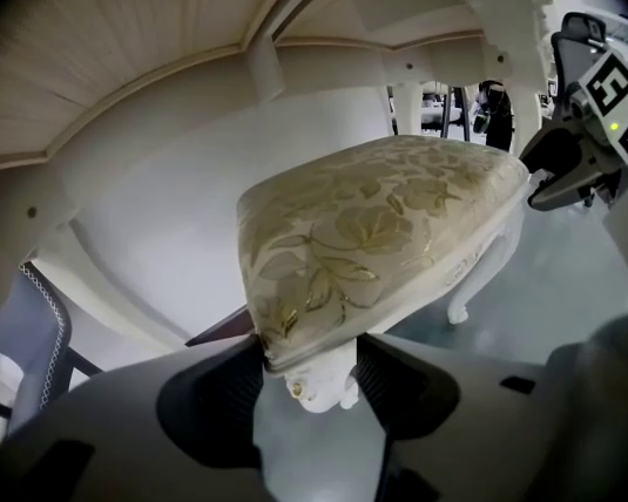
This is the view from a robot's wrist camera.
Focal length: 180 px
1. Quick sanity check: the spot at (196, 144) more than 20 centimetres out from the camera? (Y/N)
Y
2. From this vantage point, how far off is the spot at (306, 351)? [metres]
Somewhere near 0.074 metres.
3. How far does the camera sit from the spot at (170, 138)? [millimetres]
239 millimetres.
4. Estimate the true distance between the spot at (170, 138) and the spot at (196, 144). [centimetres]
Around 5.1 centimetres.
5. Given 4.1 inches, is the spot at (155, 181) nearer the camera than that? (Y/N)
N
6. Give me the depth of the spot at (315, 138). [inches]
Its depth is about 16.2 inches.
